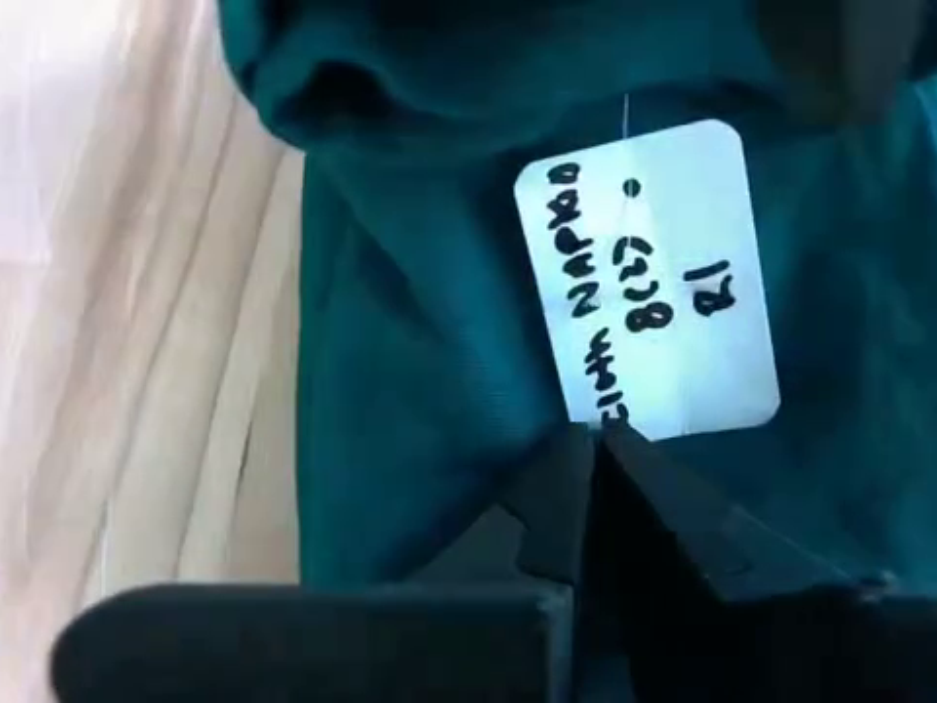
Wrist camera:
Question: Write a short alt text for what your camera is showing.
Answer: A white handwritten tag lies on dark teal fabric, with dark gripper jaws in front of it.

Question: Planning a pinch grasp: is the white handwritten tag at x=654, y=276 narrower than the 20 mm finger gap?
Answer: no

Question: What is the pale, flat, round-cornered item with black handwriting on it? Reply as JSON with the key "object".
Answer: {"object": "tag"}

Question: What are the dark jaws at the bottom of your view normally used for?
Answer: Gripping and holding things

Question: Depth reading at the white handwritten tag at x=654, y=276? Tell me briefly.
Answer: 104 mm from the camera.

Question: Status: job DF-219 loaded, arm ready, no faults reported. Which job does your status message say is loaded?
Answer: Job DF-219

